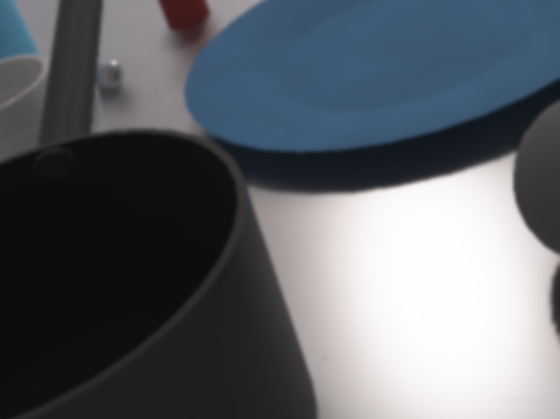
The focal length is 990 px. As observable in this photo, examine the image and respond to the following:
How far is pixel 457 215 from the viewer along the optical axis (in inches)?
17.48

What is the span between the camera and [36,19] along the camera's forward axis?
86.0 centimetres

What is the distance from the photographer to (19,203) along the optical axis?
0.410 meters

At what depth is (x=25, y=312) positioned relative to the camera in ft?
1.413

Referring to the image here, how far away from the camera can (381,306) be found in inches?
16.03

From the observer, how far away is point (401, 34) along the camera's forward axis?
60.6cm

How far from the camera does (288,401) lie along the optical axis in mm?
332

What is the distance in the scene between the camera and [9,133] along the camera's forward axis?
1.629 ft
